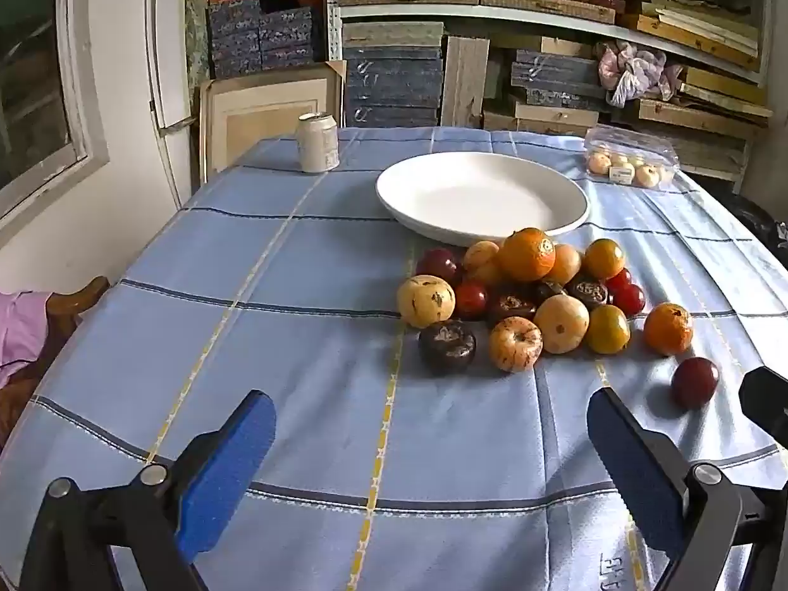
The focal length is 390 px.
If the red apple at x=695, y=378 were knocked straight sideways toward the closer of the photo's left and right edges, which edge would it head for, left or right?
right
Is it accurate to tell a viewer of this photo that the red apple sits on the right side of the dark purple fruit at x=446, y=344?
yes
